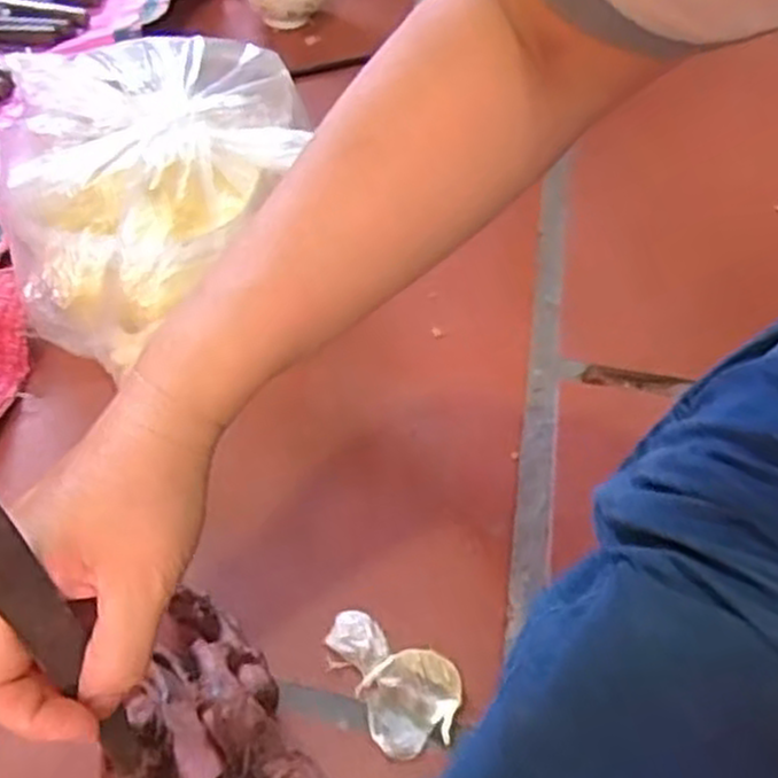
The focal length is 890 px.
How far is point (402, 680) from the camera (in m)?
0.48
